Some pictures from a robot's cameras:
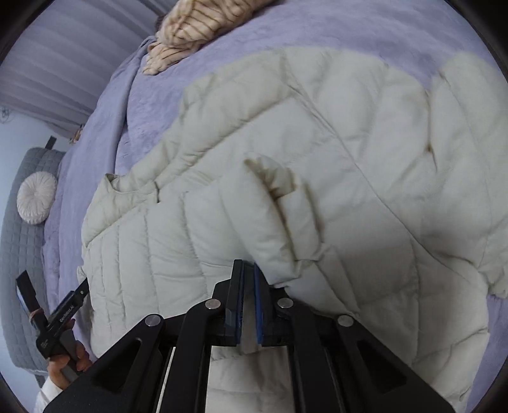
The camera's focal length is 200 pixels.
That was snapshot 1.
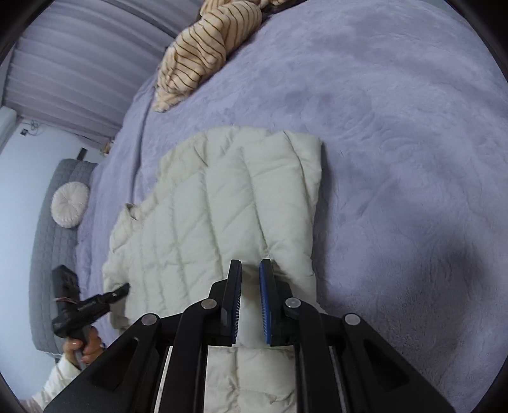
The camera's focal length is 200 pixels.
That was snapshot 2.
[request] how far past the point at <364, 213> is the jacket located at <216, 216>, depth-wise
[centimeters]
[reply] About 3.8 centimetres
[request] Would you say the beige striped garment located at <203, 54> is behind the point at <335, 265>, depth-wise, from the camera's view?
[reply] Yes
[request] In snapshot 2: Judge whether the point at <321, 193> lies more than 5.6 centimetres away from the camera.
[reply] Yes
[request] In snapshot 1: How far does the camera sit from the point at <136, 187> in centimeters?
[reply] About 18.6 centimetres
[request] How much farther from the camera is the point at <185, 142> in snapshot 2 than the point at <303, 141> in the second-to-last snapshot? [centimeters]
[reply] 11.8 centimetres
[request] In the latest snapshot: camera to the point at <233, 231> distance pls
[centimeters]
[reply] About 13.8 centimetres
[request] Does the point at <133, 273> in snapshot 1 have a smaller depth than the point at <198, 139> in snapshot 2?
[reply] Yes
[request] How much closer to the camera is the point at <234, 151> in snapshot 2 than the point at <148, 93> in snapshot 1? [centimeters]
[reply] 13.1 centimetres
